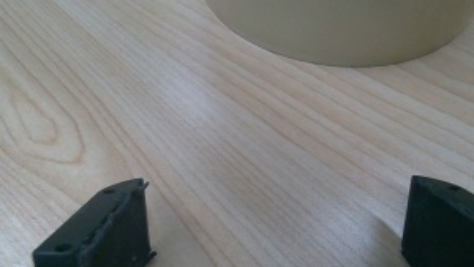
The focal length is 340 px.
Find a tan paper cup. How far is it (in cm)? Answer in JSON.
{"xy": [337, 24], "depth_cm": 12.3}
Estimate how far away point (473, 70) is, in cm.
13.8
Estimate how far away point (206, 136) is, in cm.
12.2
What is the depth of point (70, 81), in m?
0.14
